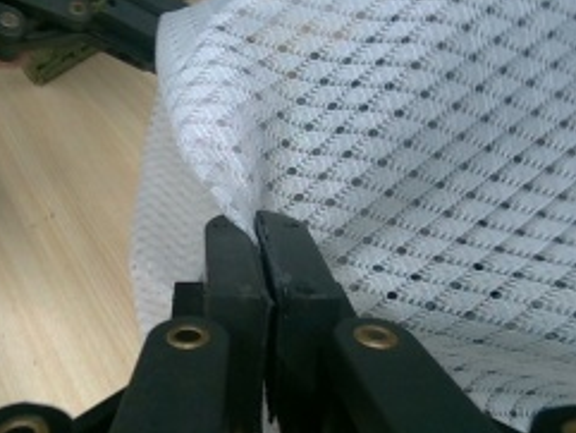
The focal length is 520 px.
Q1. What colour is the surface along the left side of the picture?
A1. The surface is light brown, like pale wood.

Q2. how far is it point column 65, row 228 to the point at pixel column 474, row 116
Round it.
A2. around 20 cm

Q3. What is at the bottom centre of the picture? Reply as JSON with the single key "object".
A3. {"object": "robot gripper"}

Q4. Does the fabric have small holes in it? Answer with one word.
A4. Yes

